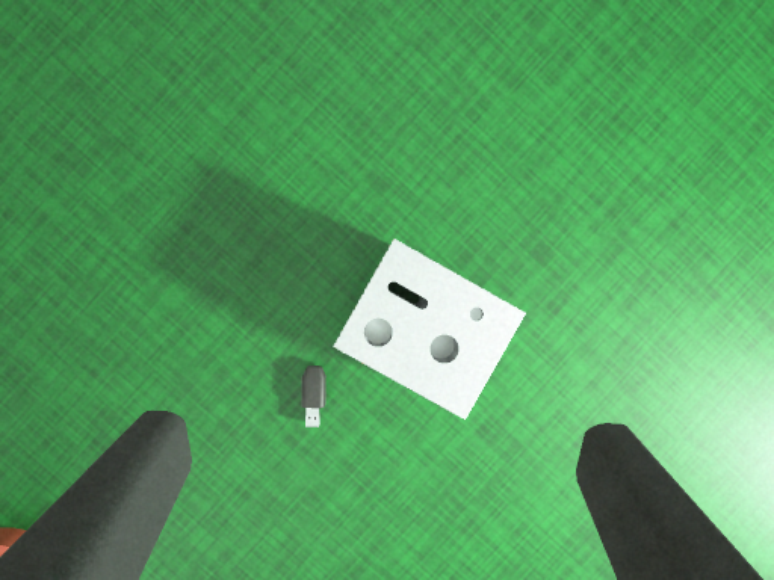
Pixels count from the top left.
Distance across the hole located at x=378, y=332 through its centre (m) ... 0.015 meters
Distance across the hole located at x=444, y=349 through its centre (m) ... 0.015 meters
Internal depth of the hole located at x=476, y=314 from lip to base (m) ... 0.004 meters
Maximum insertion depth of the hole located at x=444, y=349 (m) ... 0.014 meters
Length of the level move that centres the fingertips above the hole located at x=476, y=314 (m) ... 0.051 meters
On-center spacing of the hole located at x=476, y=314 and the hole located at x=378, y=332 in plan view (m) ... 0.052 meters
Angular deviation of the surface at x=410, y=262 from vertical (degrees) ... 90°
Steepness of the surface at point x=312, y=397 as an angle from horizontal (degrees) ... 1°
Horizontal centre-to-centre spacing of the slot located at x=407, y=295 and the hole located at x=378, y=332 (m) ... 0.024 meters
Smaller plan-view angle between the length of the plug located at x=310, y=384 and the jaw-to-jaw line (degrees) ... 90°
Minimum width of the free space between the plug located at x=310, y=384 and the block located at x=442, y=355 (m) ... 0.022 meters
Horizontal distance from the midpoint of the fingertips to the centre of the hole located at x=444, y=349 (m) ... 0.035 meters
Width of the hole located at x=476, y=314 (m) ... 0.007 meters
